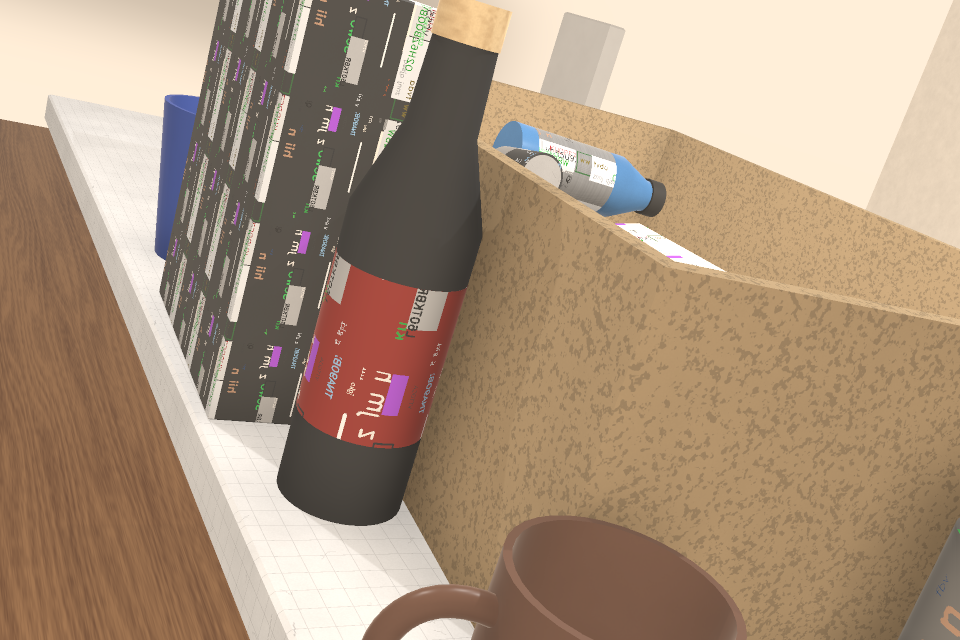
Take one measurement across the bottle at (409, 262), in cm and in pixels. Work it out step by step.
Physical span ≈ 5.7 cm
Edge pixels: (338, 242), (468, 279)
Apparent span = sqrt((468 - 338)^2 + (279 - 242)^2) = 135 px
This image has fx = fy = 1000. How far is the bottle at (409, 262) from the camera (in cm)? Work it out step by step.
Depth = focal length * physical span / apparent span = 1000 * 5.7 / 135 = 42.2 cm
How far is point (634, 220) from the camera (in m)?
1.018
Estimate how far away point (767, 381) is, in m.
0.356
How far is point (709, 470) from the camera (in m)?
0.363
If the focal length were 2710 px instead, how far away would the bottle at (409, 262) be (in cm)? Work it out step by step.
Depth = focal length * physical span / apparent span = 2710 * 5.7 / 135 = 114.4 cm
